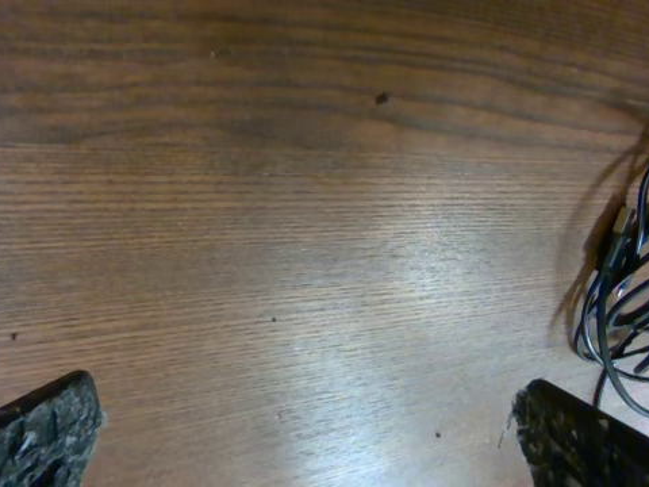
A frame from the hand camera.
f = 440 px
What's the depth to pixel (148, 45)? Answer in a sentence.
I'd say 4.6 inches.

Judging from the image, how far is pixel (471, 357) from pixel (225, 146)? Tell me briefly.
Estimated: 6.5 inches.

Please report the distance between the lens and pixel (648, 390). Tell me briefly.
Around 12.7 inches.

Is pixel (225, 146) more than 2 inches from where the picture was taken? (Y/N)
Y

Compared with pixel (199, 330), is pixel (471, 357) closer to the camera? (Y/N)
N

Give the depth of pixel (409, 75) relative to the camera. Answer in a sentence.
It's roughly 5.9 inches from the lens.

